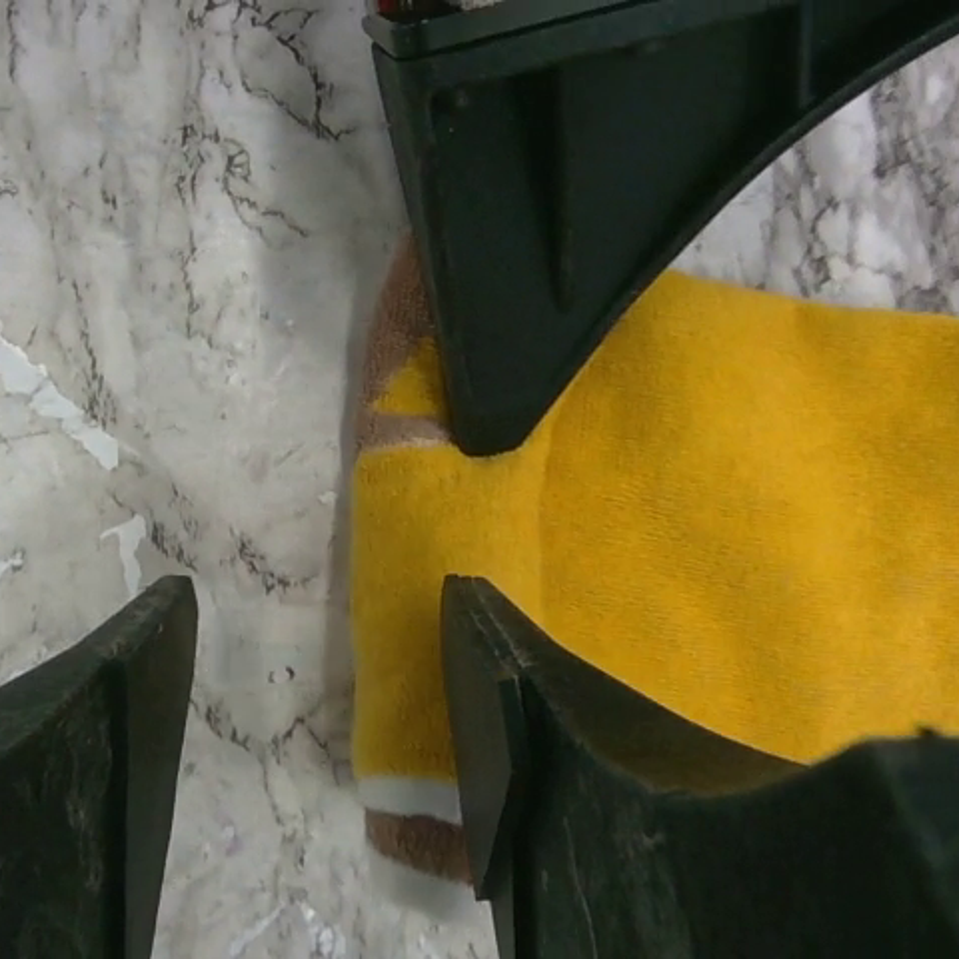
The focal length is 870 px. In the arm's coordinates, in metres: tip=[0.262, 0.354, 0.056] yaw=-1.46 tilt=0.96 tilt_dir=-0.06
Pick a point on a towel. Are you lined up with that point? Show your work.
Towel: pixel (768, 520)
Going straight down, the gripper lands at: (279, 580)
Error right in the picture ≈ 0.110 m
Error up in the picture ≈ 0.013 m
Picture right, in the arm's axes = (cos(yaw), sin(yaw)) = (cos(-1.46), sin(-1.46)) = (0.111, -0.994)
Picture up, in the arm's axes = (-sin(yaw), cos(yaw)) = (0.994, 0.111)
Move = error right × picture right + error up × picture up = 0.110 × (0.111, -0.994) + 0.013 × (0.994, 0.111) = (0.025, -0.108) m
New position = tip + move = (0.262, 0.354) + (0.025, -0.108) = (0.287, 0.246) m
Distance to move = √(0.025² + (-0.108)²) = 0.111 m
Lined up (within 0.02 m)? 0.111 ≥ 0.02, so no
